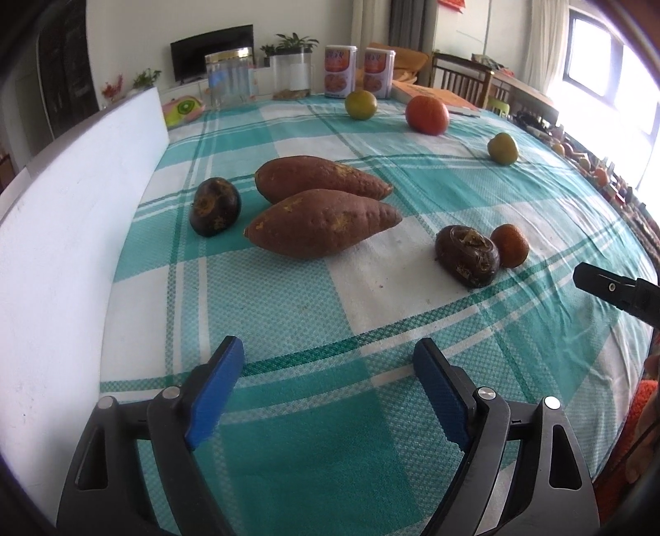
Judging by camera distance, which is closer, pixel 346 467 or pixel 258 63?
pixel 346 467

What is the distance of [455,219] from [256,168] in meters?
0.19

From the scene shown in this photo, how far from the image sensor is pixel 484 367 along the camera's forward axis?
10.9 cm

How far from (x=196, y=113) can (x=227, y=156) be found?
22.0 cm

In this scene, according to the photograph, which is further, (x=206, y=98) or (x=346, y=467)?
(x=206, y=98)

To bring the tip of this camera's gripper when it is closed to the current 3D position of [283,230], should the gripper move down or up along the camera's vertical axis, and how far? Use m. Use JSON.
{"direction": "up", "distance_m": 0.057}

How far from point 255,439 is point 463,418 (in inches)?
3.28

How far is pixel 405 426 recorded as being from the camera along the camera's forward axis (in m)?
0.09

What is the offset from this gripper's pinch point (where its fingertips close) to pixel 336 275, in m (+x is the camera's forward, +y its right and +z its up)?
(0.016, 0.006, 0.033)

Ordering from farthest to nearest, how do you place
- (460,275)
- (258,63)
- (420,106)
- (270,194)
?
(258,63), (420,106), (270,194), (460,275)

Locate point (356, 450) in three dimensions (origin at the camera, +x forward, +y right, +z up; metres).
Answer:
(0.088, 0.012, -0.075)

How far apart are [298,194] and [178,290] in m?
0.09

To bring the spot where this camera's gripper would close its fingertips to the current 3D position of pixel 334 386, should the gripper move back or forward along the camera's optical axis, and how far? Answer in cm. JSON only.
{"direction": "back", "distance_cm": 2.4}

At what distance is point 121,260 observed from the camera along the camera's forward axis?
0.15 m

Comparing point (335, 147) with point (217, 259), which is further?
point (335, 147)

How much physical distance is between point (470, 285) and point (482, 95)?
211.6 centimetres

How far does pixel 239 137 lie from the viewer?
286 mm

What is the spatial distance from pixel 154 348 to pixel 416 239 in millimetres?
178

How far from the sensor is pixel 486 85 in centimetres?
121.7

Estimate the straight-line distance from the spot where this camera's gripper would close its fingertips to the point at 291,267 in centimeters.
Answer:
4.7

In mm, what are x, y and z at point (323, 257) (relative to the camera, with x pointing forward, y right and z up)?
(155, -2, 10)

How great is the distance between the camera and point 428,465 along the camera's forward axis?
81 mm

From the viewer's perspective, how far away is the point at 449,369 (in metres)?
0.08

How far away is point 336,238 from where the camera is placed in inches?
5.37

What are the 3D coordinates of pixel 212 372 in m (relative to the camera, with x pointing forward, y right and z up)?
(0.082, -0.042, -0.037)

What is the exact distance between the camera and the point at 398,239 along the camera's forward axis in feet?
0.55

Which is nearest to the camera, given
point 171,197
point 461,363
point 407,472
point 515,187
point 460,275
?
point 407,472
